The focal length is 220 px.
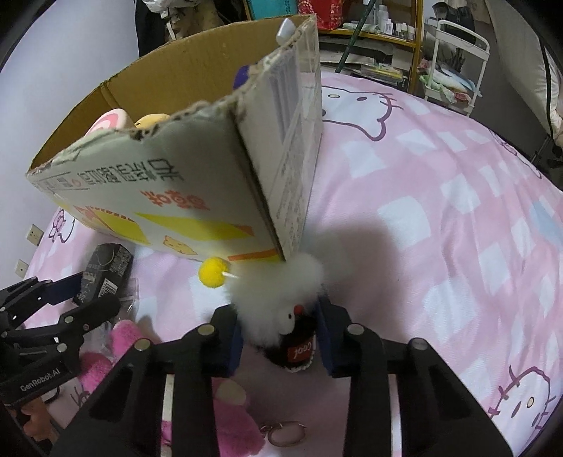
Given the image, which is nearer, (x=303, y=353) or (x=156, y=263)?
(x=303, y=353)

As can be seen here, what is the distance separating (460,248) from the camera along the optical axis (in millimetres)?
118

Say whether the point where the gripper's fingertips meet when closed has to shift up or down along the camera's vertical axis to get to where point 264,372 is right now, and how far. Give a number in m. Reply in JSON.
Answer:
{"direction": "down", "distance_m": 0.042}

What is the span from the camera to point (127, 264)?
5.62 inches

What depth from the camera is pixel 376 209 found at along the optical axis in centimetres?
14.3

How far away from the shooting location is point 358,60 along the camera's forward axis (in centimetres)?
63.1

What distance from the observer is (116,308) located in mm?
119

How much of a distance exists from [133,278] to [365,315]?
0.17 meters

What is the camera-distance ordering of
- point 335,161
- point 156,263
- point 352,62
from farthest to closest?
point 352,62, point 335,161, point 156,263

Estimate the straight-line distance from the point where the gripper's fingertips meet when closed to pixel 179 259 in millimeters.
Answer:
77

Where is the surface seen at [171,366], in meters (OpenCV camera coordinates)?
(-0.041, 0.050, 0.063)

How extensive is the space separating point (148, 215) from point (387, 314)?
0.13 metres

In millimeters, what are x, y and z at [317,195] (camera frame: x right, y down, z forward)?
(27, -27, 155)

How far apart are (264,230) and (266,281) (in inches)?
1.28

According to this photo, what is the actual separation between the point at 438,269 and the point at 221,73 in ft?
0.73

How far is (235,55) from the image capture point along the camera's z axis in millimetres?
123

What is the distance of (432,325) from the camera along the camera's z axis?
0.327 feet

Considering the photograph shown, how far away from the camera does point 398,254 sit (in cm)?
12.5

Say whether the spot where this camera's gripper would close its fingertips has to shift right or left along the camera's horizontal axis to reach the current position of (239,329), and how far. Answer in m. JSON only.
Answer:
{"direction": "left", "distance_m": 0.019}

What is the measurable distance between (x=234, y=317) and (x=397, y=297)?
94mm

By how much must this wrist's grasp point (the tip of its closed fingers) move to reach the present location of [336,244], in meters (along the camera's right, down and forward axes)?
(0.035, -0.029, 0.006)

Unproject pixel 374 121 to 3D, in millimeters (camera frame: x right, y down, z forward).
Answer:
(99, -117, 189)

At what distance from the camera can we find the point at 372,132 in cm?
18.1

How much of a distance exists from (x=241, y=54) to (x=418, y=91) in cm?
86.0

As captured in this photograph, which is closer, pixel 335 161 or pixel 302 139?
pixel 302 139

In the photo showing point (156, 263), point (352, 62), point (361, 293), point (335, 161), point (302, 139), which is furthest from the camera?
point (352, 62)
